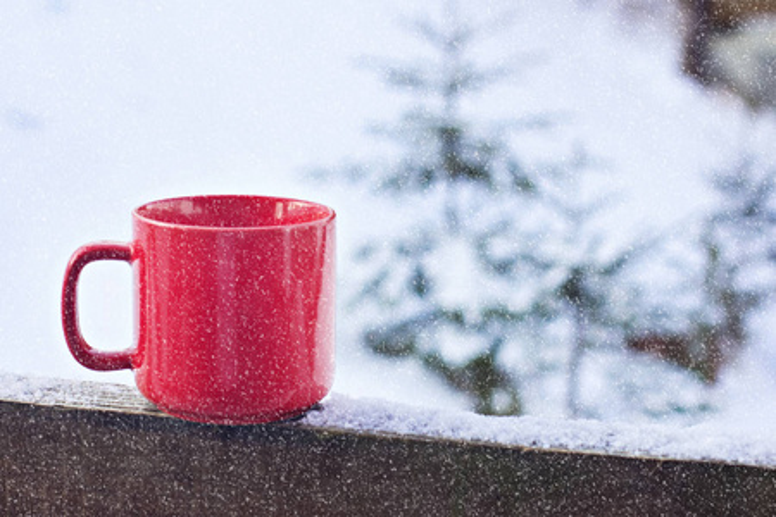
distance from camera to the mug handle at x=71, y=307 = 425 millimetres
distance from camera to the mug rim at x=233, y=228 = 401 millimetres
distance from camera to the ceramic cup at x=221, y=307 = 400 millimetres
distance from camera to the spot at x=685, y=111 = 580 millimetres
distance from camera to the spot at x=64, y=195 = 554 millimetres
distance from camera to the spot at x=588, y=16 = 552 millimetres
